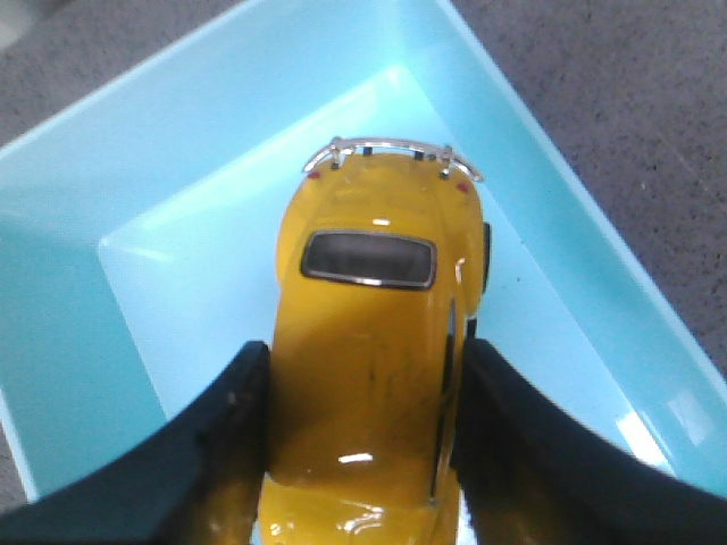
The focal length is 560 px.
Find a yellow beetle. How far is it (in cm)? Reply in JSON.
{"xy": [375, 342], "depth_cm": 10.2}
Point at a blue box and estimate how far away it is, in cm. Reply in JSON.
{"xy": [138, 295], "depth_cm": 32.0}
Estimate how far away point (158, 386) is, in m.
0.31
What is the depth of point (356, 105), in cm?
31.9
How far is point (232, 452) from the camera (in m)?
0.08
